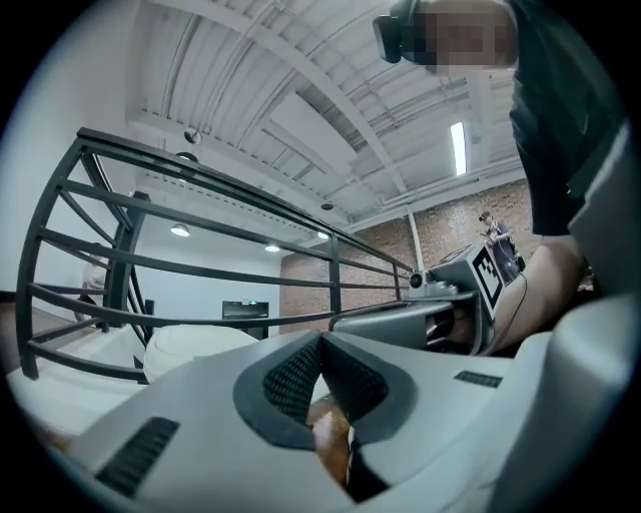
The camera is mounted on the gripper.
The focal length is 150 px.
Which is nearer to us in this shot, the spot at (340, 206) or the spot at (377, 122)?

The spot at (377, 122)

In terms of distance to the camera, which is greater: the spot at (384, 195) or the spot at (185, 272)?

The spot at (384, 195)

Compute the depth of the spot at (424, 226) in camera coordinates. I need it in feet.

About 11.4 ft

